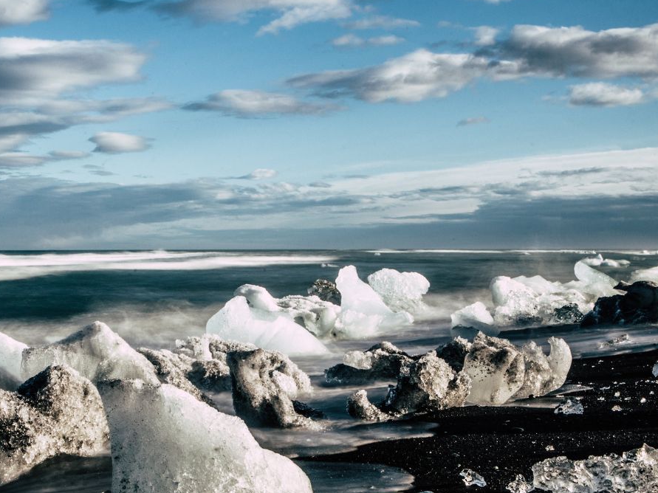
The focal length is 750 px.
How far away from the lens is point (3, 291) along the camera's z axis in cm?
1967

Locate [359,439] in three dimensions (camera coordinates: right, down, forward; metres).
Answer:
(0.20, 1.33, 5.20)

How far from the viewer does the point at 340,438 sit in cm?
524

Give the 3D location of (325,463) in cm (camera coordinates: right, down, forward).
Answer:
(-3, 132, 457)

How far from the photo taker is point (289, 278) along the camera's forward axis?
102 feet

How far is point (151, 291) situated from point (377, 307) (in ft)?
29.9

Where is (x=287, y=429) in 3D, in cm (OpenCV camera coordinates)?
(-31, 134, 548)

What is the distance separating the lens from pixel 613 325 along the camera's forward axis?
1232cm

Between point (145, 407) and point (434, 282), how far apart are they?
2474cm

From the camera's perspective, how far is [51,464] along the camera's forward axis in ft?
14.6

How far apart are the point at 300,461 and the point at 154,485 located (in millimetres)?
1873

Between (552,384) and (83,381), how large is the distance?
4.06m

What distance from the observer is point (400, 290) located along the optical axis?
54.6 ft

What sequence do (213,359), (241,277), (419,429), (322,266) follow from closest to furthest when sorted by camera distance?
(419,429), (213,359), (241,277), (322,266)

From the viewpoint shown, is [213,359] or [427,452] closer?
[427,452]

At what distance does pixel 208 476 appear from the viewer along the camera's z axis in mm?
2854

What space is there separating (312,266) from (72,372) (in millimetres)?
42765

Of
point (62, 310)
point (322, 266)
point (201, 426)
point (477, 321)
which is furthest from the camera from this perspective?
point (322, 266)

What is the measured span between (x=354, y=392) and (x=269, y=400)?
1.46 m

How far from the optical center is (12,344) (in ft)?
20.9

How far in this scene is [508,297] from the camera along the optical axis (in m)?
14.6

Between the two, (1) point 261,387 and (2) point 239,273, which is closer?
(1) point 261,387

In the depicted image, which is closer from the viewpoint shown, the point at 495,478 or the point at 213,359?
the point at 495,478
